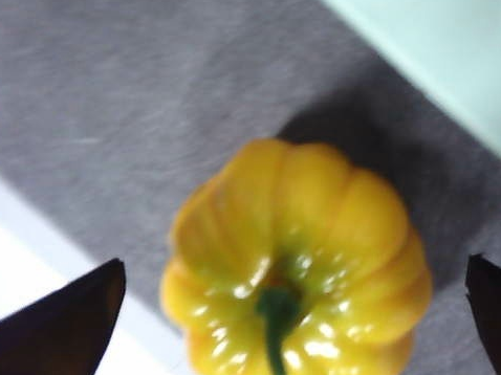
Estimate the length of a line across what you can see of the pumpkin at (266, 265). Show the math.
Real size ≈ 7.5 cm
Opposite edges: (172, 230), (418, 322)
Size in the image = √((418 - 172)² + (322 - 230)²) = 263 px
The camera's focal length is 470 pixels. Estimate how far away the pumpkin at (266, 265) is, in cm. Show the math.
Depth = focal length · real size / size in the image = 470 · 7.5 / 263 = 13.4 cm
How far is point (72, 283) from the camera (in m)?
0.107
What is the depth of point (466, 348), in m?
0.176
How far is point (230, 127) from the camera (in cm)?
17.5
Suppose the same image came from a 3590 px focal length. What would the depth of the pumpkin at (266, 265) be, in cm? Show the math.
Depth = focal length · real size / size in the image = 3590 · 7.5 / 263 = 102.4 cm
